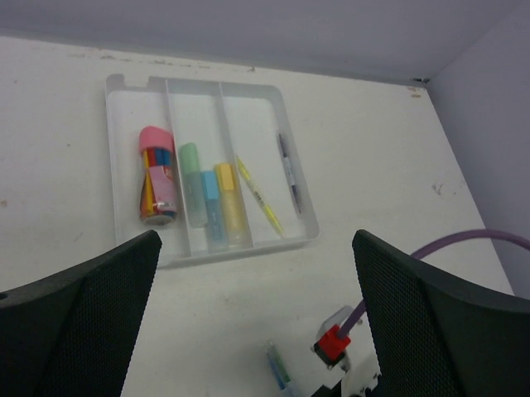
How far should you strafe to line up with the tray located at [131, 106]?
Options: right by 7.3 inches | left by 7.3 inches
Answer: left by 7.3 inches
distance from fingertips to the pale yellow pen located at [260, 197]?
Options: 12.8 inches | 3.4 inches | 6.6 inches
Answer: 12.8 inches
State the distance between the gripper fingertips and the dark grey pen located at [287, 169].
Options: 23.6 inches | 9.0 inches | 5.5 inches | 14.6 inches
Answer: 14.6 inches
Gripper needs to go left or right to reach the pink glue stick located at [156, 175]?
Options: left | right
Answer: left
